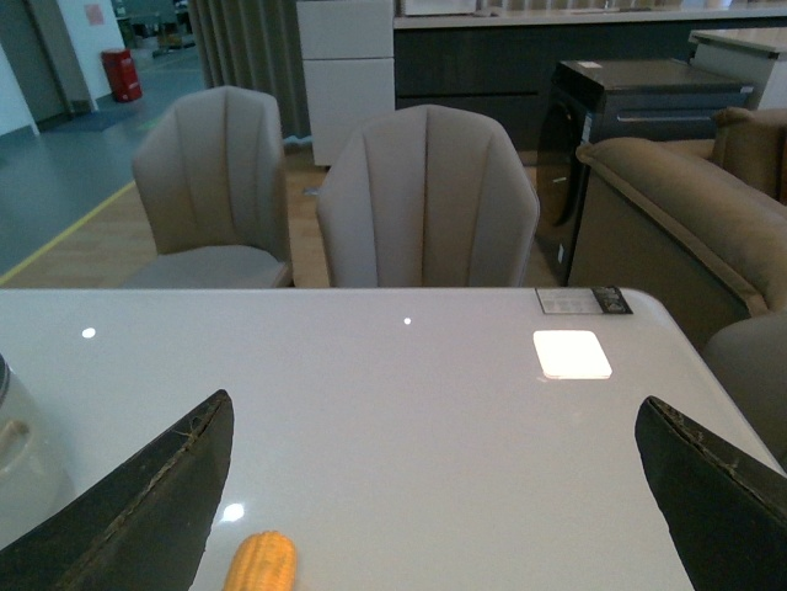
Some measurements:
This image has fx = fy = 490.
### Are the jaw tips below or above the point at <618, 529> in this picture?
Above

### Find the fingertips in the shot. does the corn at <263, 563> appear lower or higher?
Lower

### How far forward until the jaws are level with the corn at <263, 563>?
15.0 cm

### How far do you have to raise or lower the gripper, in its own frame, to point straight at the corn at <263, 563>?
Down: 29.6 cm

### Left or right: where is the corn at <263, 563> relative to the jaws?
Left

